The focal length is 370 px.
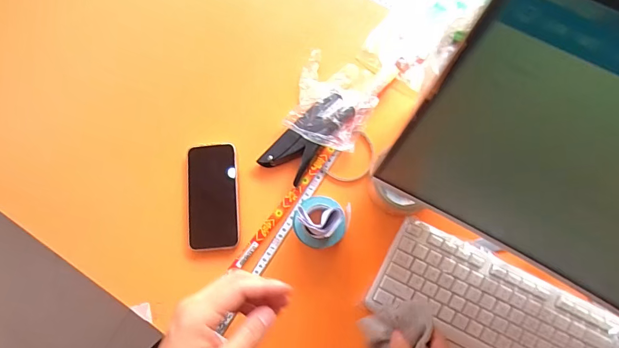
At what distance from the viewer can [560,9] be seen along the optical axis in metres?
0.163

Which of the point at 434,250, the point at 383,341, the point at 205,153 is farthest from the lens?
the point at 205,153

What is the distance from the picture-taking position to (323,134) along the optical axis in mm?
528

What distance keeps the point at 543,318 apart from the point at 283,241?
0.346m

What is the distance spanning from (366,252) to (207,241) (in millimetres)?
222

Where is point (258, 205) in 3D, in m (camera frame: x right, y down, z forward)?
(-0.074, 0.046, 0.534)

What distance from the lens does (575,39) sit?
16.9 cm

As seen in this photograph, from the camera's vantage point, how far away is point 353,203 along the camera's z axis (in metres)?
0.531

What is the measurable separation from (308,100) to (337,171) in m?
0.112

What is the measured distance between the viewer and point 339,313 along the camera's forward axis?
0.500m

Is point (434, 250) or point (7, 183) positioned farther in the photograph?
point (7, 183)

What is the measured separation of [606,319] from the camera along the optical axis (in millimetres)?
460

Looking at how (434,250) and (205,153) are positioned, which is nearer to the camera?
(434,250)

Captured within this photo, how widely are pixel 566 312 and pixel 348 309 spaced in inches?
10.68

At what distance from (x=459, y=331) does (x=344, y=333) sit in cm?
14.8

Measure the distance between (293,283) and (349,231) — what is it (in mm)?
104

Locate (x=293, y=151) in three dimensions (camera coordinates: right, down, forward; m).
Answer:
(-0.023, -0.032, 0.529)

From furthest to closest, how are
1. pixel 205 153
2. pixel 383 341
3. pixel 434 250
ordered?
1. pixel 205 153
2. pixel 434 250
3. pixel 383 341

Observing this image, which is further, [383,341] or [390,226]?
[390,226]

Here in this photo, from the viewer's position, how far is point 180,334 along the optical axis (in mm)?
270

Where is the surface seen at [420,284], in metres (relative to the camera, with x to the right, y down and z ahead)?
(0.145, 0.144, 0.487)

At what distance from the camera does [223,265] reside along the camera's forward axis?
1.723 ft

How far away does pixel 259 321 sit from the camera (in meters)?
0.297
